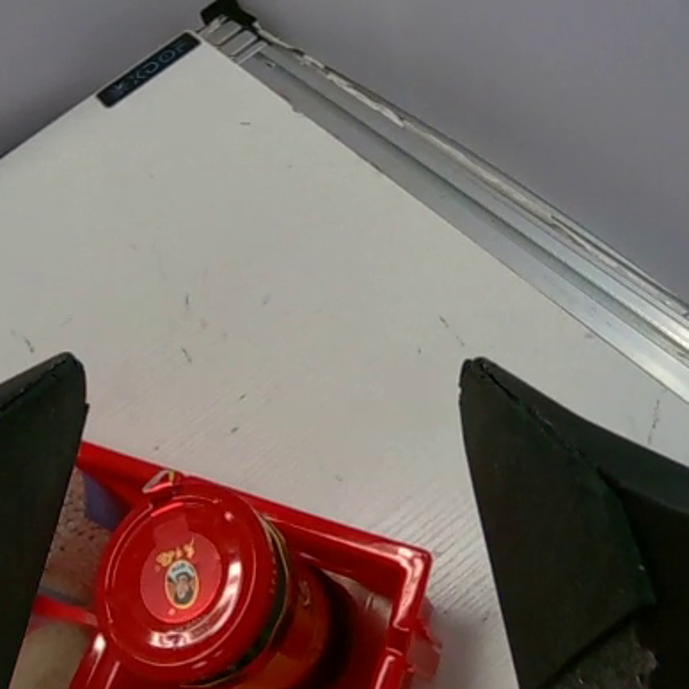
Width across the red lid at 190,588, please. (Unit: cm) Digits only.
6.5
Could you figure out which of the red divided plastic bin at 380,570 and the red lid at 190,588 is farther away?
red divided plastic bin
